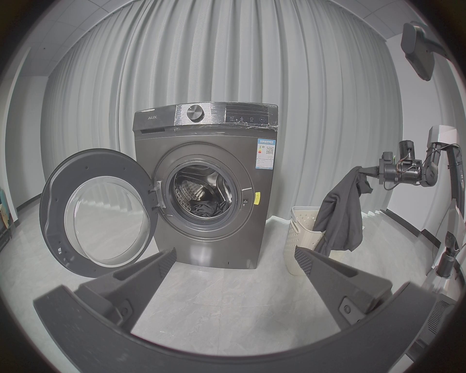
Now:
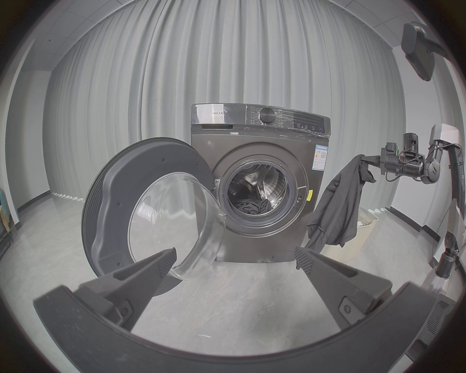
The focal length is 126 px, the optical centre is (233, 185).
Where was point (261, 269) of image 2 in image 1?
[217, 275]
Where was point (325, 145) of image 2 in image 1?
[272, 138]
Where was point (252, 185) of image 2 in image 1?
[212, 186]
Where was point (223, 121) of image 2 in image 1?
[156, 124]
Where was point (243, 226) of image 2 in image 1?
[189, 229]
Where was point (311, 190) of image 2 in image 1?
[258, 192]
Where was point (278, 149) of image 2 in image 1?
[211, 148]
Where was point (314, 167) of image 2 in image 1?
[258, 166]
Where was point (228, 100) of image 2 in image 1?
[194, 101]
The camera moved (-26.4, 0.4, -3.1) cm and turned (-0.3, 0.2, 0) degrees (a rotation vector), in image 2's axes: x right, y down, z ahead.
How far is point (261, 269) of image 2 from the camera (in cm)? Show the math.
Match in image 1: (217, 275)
Lens distortion: too large to triangulate
Estimated depth ~ 66.2 cm
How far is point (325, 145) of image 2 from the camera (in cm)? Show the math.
Match in image 1: (272, 138)
Lens distortion: too large to triangulate
Estimated depth ~ 45.7 cm
